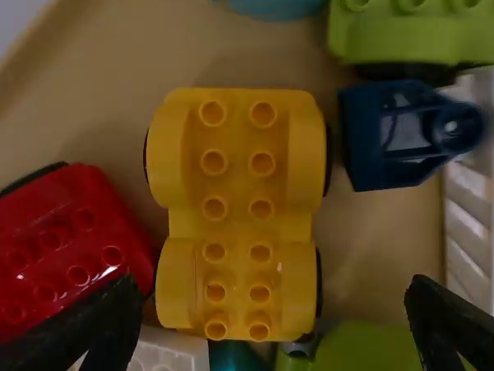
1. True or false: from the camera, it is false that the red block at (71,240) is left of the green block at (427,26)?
False
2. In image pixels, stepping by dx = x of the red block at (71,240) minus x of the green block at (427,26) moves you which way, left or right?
Left
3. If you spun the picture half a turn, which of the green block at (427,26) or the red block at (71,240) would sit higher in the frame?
The red block
